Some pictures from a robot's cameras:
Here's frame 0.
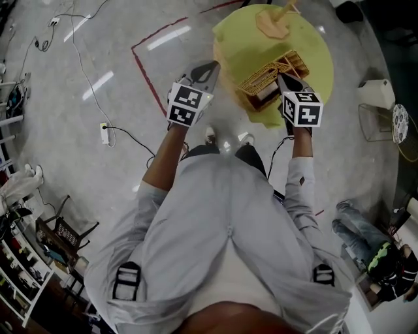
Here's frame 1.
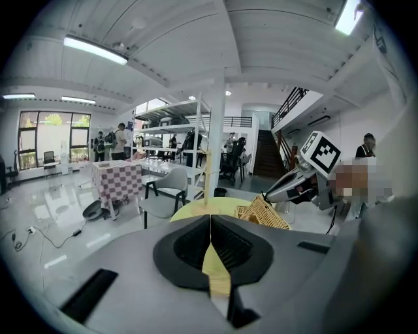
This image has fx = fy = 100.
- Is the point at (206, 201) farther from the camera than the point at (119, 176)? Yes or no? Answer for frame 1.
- no
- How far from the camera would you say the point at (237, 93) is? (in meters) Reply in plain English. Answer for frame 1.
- The camera is separated from the point at (237, 93) by 6.12 m.
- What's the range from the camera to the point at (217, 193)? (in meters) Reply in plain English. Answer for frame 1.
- The camera sees the point at (217, 193) at a depth of 1.93 m.
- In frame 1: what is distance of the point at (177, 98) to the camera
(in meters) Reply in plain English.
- The z-distance from the camera to the point at (177, 98) is 6.23 m.
